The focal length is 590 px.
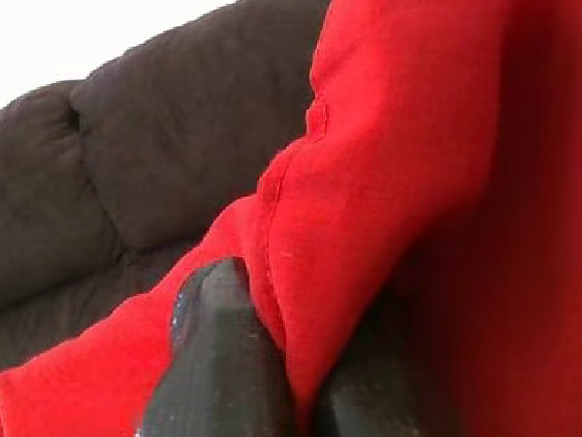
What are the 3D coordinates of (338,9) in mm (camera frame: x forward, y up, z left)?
(82, 29, -6)

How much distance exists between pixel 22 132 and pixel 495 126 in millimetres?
619

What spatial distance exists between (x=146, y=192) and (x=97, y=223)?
7.8cm

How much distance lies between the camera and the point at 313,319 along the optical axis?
0.200ft

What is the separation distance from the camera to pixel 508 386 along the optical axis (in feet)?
0.25

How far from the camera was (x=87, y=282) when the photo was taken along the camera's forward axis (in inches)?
25.30

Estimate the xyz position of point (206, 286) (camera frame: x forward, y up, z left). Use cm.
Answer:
(7.5, -0.9, 1.1)

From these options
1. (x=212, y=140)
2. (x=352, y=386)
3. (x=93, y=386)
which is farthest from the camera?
(x=212, y=140)

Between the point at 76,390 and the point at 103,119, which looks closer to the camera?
the point at 76,390

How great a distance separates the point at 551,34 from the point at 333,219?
0.04m

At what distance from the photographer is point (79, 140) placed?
0.59 m

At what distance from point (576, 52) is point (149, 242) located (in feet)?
1.83

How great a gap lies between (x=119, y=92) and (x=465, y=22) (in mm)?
533

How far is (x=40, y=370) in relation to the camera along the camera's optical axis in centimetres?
10.8

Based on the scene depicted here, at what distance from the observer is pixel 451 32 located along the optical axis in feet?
0.23

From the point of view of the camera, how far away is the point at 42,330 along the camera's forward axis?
0.66 meters

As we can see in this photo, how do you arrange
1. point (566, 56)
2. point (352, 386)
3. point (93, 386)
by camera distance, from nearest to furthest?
point (352, 386)
point (566, 56)
point (93, 386)

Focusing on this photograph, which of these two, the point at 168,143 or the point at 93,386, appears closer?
the point at 93,386

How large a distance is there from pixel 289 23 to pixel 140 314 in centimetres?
42.6

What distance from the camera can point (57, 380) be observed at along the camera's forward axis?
105 mm

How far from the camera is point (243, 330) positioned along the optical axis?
6.3cm

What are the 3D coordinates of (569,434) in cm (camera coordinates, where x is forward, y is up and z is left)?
(7.5, -2.8, -3.5)

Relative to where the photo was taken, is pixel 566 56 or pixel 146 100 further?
pixel 146 100
